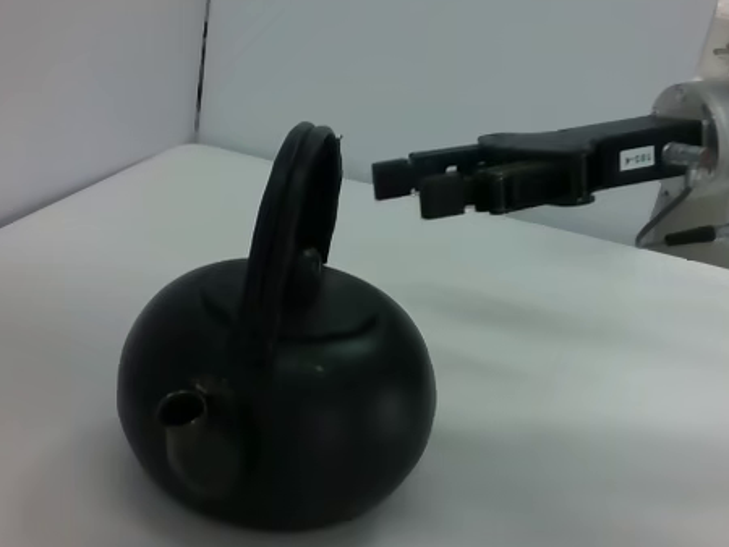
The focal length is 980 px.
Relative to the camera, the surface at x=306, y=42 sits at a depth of 836mm.
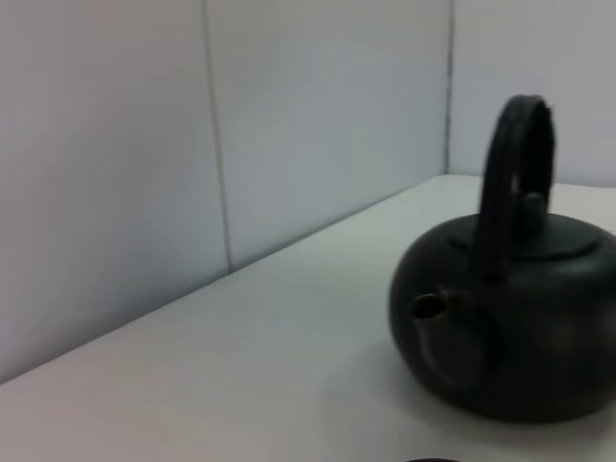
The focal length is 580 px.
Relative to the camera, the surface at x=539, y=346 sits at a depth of 269mm.
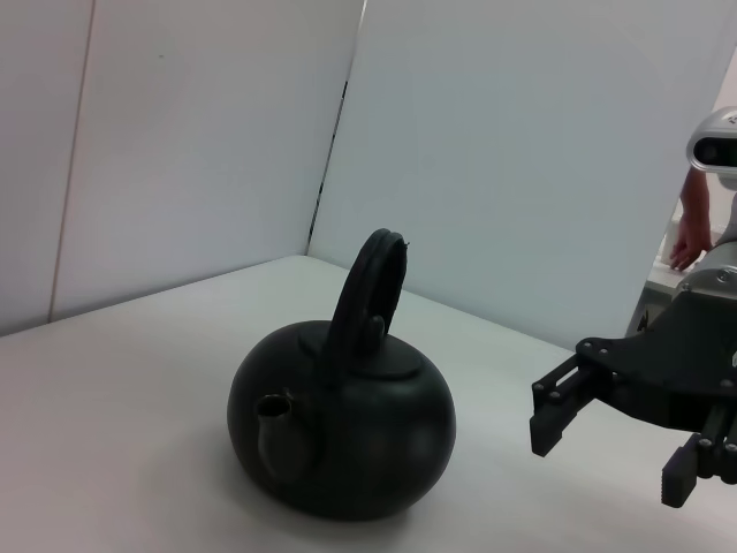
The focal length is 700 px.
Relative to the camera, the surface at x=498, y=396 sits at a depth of 623mm.
